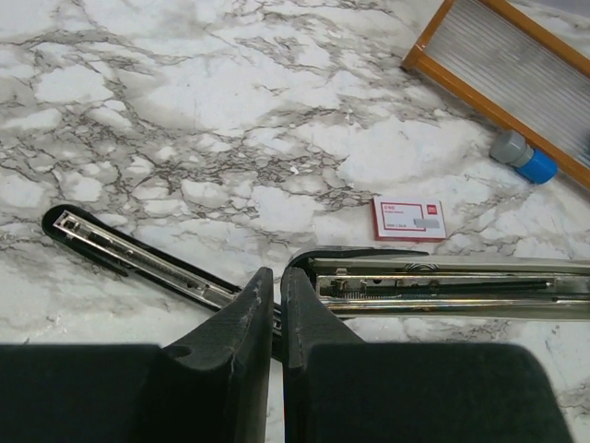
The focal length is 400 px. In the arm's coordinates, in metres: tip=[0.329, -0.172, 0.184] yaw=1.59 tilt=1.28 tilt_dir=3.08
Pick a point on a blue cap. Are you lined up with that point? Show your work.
Blue cap: pixel (539, 170)
Going straight down, the gripper lands at: (231, 335)
Gap right in the image ≈ 0.305 m
Gap up in the image ≈ 0.172 m
Image right, in the arm's axes = (cos(yaw), sin(yaw)) = (cos(1.59), sin(1.59)) = (-0.019, 1.000)
Image up, in the arm's axes = (-sin(yaw), cos(yaw)) = (-1.000, -0.019)
Move = gap right × image right + gap up × image up = 0.305 × (-0.019, 1.000) + 0.172 × (-1.000, -0.019) = (-0.178, 0.302) m
Target = tip + move = (0.329, -0.172) + (-0.178, 0.302) = (0.151, 0.130) m
Length of the move = √((-0.178)² + 0.302²) = 0.351 m
Lined up (within 0.02 m)? 0.351 ≥ 0.02, so no
